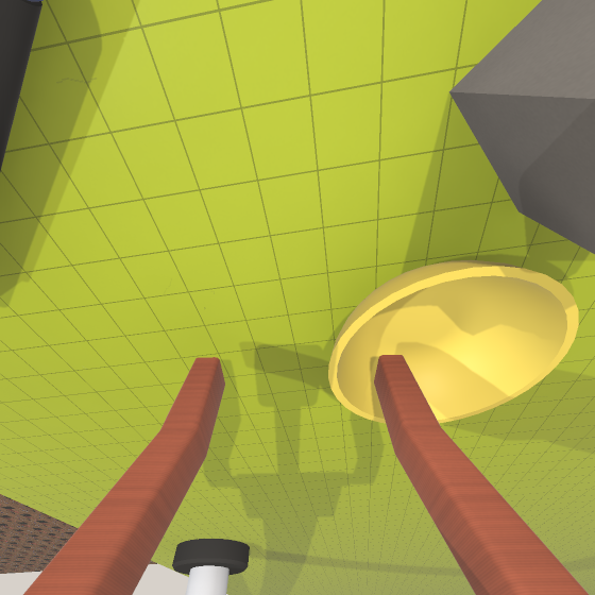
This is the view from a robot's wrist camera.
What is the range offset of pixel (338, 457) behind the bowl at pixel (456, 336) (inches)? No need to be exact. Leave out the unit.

3

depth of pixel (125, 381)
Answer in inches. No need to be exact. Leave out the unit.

6

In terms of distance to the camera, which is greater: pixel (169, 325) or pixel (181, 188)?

pixel (169, 325)

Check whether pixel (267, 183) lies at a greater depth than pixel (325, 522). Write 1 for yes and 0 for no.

0

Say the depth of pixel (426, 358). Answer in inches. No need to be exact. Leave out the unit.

5

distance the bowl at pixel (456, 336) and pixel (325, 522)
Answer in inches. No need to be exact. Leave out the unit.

11

